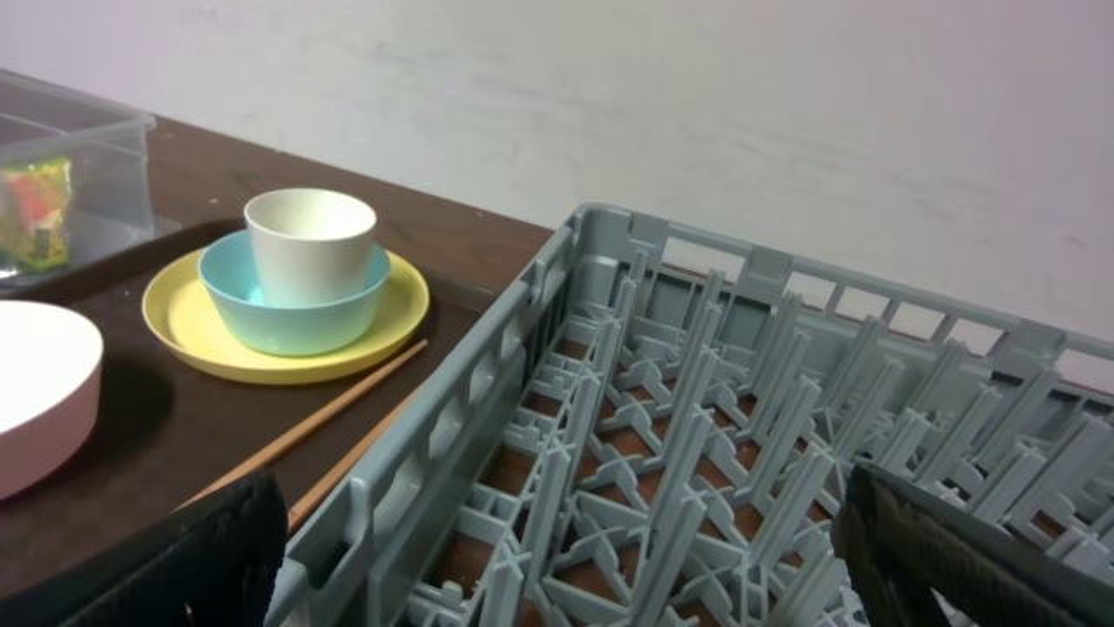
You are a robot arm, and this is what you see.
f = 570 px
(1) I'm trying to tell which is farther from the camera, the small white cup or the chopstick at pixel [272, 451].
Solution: small white cup
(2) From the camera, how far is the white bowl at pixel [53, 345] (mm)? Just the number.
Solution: 294
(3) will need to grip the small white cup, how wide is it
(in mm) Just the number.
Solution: 68
